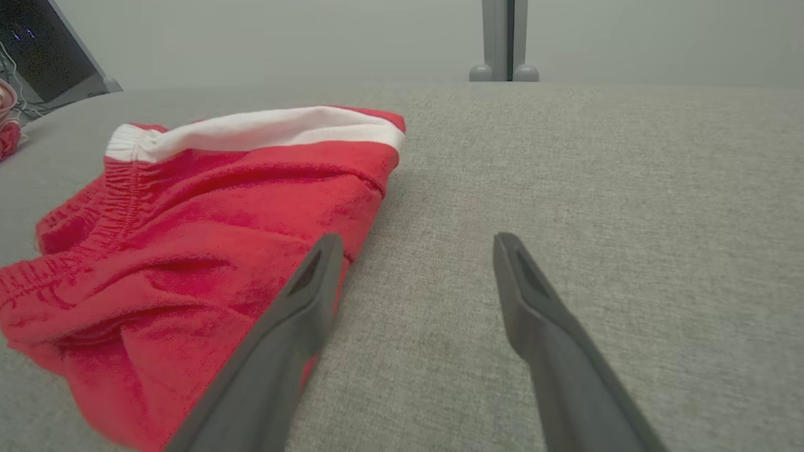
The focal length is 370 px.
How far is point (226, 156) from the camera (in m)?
0.183
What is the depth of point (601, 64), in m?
0.553
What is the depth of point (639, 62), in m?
0.533
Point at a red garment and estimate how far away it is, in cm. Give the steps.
Location: (177, 242)
Edge pixels: (63, 375), (322, 107)
Size in pixels = sqrt((322 - 63)^2 + (375 - 107)^2) = 373 px
Physical size ≈ 14.7 cm
Distance from the camera = focal length * physical size / size in pixels = 370 * 14.7 / 373 = 14.6 cm
